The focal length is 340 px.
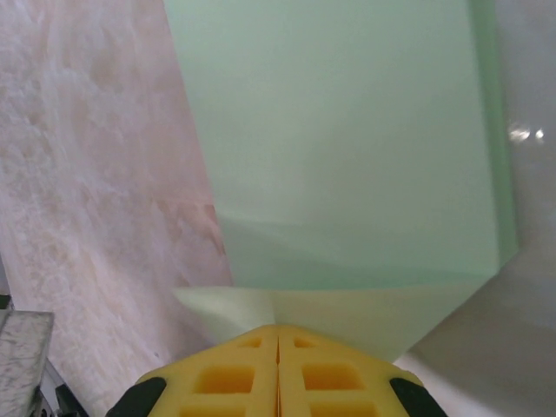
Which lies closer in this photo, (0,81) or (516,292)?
(516,292)

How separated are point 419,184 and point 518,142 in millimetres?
20

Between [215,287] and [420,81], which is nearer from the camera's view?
[420,81]

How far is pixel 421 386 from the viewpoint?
0.060 m

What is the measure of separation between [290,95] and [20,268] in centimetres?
45.2

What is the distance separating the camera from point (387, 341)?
91 mm

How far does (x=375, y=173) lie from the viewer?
0.084 meters

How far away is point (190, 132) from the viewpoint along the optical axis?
0.130 metres

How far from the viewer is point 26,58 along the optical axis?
0.742 feet

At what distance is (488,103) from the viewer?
0.066 m

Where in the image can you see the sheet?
[347, 148]

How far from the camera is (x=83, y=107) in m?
0.186

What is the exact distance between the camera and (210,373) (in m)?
0.069

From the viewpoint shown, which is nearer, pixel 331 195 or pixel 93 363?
pixel 331 195

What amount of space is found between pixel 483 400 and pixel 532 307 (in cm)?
2.8

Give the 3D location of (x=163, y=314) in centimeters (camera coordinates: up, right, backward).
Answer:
(-5.4, -6.1, -18.0)

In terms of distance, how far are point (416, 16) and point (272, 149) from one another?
5.1 cm

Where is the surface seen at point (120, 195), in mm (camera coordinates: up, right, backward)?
(9, -84, -182)
